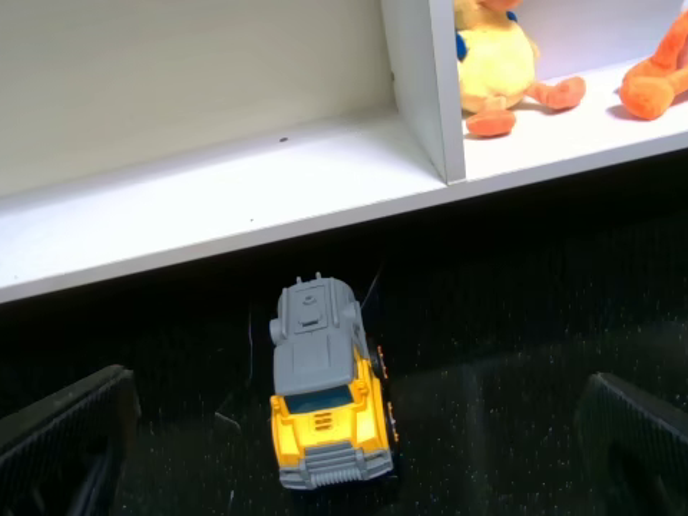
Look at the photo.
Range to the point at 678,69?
12.1 inches
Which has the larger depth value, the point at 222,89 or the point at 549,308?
the point at 222,89
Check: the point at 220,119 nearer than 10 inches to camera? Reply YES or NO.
NO
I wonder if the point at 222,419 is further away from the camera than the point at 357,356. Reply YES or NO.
YES
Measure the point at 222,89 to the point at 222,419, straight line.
11.6 inches
